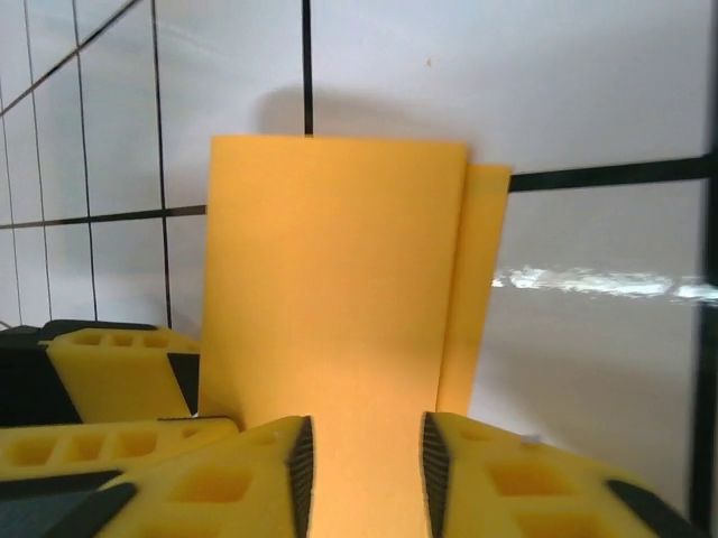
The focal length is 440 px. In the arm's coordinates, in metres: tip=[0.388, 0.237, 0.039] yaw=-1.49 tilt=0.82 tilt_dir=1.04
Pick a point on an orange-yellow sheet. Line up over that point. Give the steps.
Orange-yellow sheet: pixel (332, 230)
Going straight down, the gripper lands at: (432, 407)
Gap right in the picture: about -0.023 m
Gap up in the picture: about 0.045 m
Picture right, in the arm's axes = (cos(yaw), sin(yaw)) = (cos(-1.49), sin(-1.49)) = (0.081, -0.997)
Picture up, in the arm's axes = (-sin(yaw), cos(yaw)) = (0.997, 0.081)
Move = gap right * picture right + gap up * picture up = -0.023 * (0.081, -0.997) + 0.045 * (0.997, 0.081) = (0.043, 0.027) m
Target = tip + move = (0.388, 0.237) + (0.043, 0.027) = (0.431, 0.264) m
Distance to move = sqrt(0.043^2 + 0.027^2) = 0.051 m
Lined up before the move (within 0.02 m)? 0.051 >= 0.02, so no
